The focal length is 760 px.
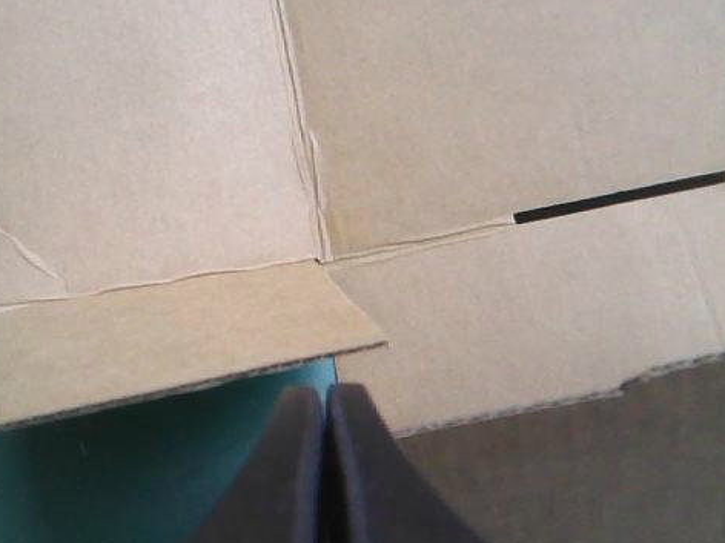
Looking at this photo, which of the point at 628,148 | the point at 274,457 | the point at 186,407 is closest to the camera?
the point at 274,457

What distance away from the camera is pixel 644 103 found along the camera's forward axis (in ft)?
0.888

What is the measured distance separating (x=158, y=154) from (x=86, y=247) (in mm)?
38

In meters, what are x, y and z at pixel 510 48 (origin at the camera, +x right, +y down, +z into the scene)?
(0.052, -0.079, 0.270)

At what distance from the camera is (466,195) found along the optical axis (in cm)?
25.0

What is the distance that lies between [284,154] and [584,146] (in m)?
0.102

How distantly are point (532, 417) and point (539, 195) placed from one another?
0.073m

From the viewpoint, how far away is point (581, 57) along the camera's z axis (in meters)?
0.273

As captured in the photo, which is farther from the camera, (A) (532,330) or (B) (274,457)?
(A) (532,330)

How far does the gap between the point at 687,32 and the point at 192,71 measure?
0.178 meters

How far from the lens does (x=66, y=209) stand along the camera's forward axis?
228mm

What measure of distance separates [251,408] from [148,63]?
0.119 m

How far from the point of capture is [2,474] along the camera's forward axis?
8.01 inches

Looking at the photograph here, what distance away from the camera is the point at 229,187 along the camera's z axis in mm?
239

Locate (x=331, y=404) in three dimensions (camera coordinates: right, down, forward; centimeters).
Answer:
(-0.4, 1.9, 10.8)

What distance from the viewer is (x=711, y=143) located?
269 mm

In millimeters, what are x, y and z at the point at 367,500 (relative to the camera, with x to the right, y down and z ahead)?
(1, 25, 84)

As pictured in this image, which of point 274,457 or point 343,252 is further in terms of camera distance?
point 343,252

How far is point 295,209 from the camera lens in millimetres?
240

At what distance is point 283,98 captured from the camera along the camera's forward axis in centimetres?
25.1

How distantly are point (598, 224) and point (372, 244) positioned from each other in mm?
75

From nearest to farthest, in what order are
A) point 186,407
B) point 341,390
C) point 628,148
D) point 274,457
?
point 274,457, point 341,390, point 186,407, point 628,148

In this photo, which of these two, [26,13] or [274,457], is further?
[26,13]
